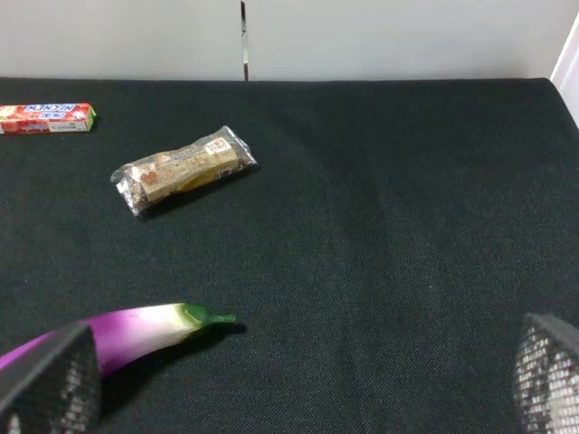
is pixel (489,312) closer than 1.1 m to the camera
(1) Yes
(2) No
1
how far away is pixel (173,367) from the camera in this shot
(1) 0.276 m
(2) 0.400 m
2
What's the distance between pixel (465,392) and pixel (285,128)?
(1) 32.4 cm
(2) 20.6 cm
1
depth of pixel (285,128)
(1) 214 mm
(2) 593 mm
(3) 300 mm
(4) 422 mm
2
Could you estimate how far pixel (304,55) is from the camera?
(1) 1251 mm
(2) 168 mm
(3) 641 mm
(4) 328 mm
3
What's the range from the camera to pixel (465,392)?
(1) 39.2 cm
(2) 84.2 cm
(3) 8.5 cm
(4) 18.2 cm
1
